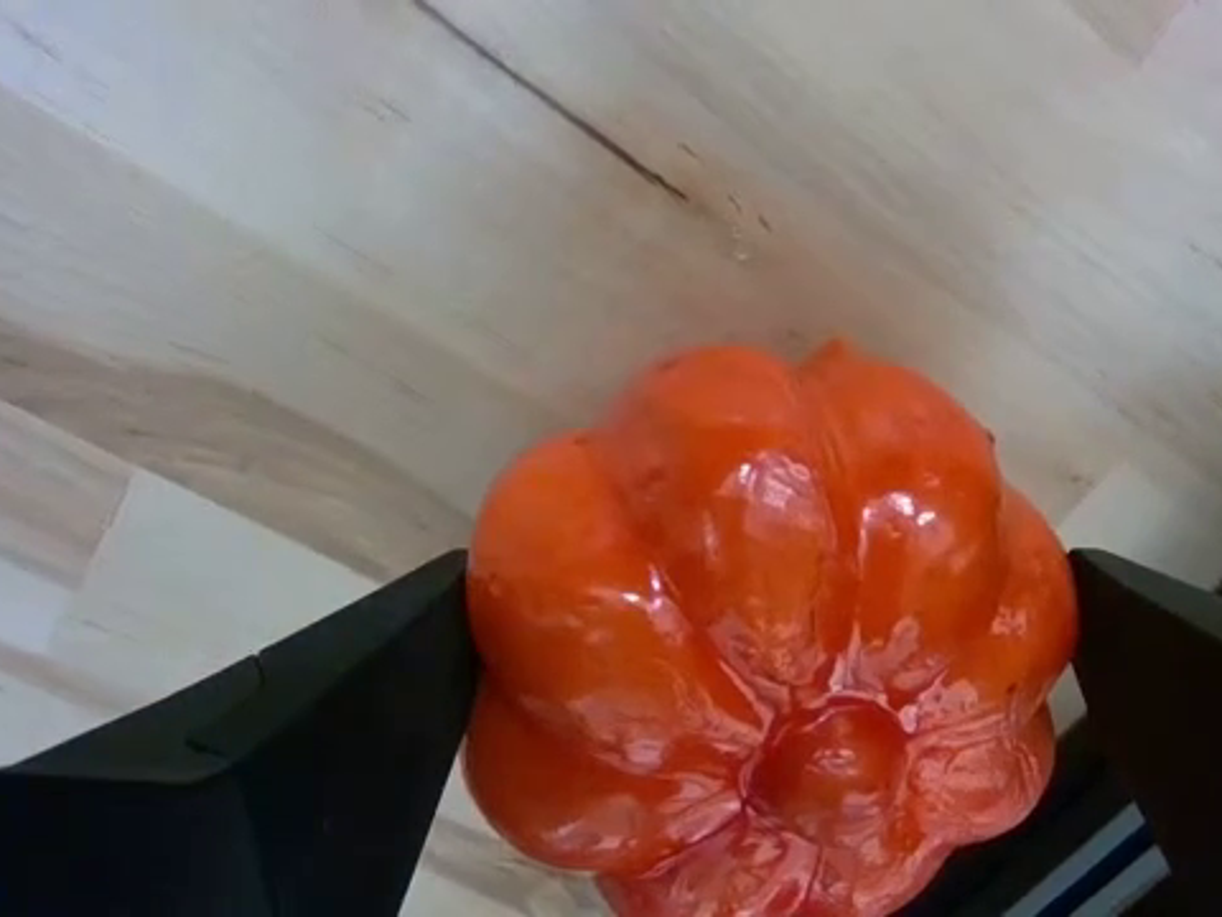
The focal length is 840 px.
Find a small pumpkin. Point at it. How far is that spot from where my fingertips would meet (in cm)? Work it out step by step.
Where the fingertips would meet: at (798, 595), depth ≈ 10.9 cm
Small pumpkin: at (767, 584), depth ≈ 8.0 cm
Forward = object depth - fingertip depth = 8.0 - 10.9 = -2.9 cm
Right of the fingertips ≈ -0.6 cm
Down from the fingertips ≈ -0.6 cm
Distance = √(forward² + right² + down²) = √((-2.9)² + (-0.6)² + (-0.6)²) = 3.0 cm
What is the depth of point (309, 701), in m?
0.068
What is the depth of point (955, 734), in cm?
9.0
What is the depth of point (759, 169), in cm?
11.1
